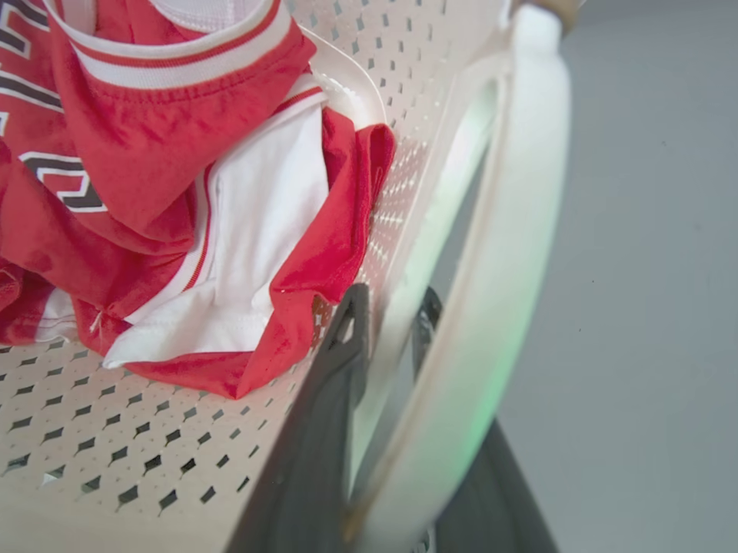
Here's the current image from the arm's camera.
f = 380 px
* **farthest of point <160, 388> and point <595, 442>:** point <595, 442>
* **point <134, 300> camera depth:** 8.0 inches
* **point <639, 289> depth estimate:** 15.4 inches
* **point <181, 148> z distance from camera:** 6.8 inches
